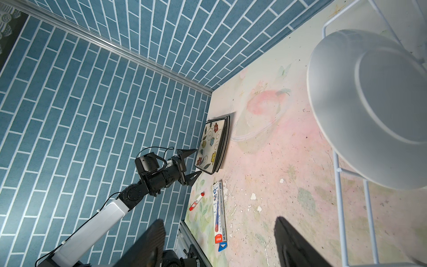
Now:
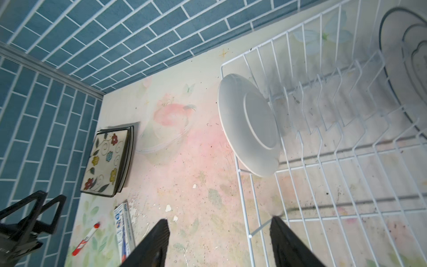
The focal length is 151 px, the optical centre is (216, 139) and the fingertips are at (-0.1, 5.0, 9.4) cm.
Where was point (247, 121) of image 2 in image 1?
[363, 100]
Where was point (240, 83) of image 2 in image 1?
[359, 42]
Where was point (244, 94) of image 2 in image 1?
[359, 56]
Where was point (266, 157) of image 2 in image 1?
[408, 160]
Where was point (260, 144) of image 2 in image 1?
[392, 136]
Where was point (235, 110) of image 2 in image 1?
[339, 83]
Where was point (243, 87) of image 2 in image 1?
[362, 46]
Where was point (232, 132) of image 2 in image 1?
[332, 119]
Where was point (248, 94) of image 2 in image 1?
[367, 56]
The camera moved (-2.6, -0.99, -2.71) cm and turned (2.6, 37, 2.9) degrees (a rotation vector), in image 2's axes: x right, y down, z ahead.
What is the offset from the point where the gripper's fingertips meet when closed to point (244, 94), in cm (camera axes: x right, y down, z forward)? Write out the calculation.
In image 1: (359, 56)
Lens distortion: small
Without the rotation = (359, 56) rotated by (-2.6, -37, -2.9) degrees = (229, 82)
Parallax in x = 229 - 244 = -15 px
Pixels from centre = 229 - 216 = 13 px
Depth = (focal length * move right - pixels from centre * move ahead) / parallax = (151 * (-2.6) - 13 * (-2.71)) / (-15) = (-392.6 - (-35.23)) / (-15) = -357.37 / (-15) = 23.8 cm
Right of the camera: about 4.5 cm
Down from the camera: about -6.7 cm
Offset = (right, down, depth) - fingertips = (4.5, -6.7, 23.8) - (-0.1, 5.0, 9.4) = (4.6, -11.7, 14.4) cm
Would the fingertips close on that exact spot? no
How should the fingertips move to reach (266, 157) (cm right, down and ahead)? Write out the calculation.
In image 1: (408, 160)
Lens distortion: small
Without the rotation = (408, 160) rotated by (-2.6, -37, -2.9) degrees = (257, 154)
Parallax in x = 257 - 266 = -9 px, too small to triangulate
Depth: about 24.2 cm
Right of the camera: about 7.9 cm
Down from the camera: about 2.7 cm
Offset = (right, down, depth) - fingertips = (7.9, 2.7, 24.2) - (-0.1, 5.0, 9.4) = (8.0, -2.3, 14.8) cm
Would the fingertips close on that exact spot? no
